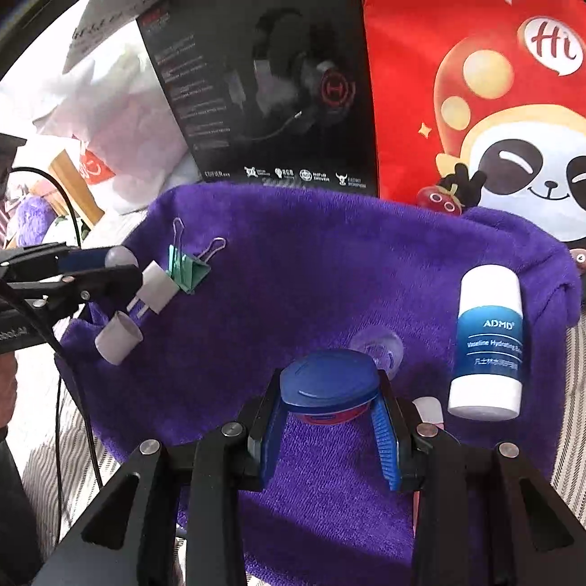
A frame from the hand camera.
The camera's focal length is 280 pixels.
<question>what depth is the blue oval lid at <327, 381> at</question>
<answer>96 mm, roughly.</answer>
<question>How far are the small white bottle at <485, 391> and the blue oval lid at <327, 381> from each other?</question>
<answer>About 65 mm.</answer>
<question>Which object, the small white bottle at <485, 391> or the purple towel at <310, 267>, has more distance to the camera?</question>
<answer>That's the purple towel.</answer>
